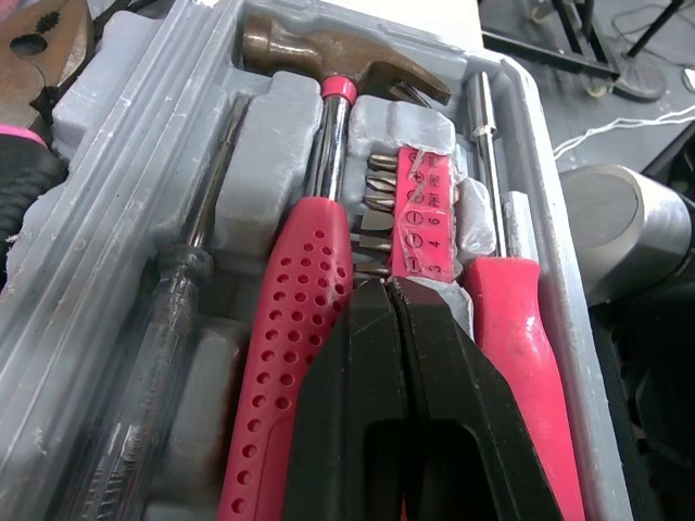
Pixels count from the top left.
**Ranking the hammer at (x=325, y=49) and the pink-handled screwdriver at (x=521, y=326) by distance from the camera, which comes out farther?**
The hammer is further away.

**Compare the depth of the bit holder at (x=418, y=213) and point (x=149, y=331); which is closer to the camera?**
Point (x=149, y=331) is nearer the lens.

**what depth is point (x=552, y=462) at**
Roughly 8.7 centimetres from the viewpoint.

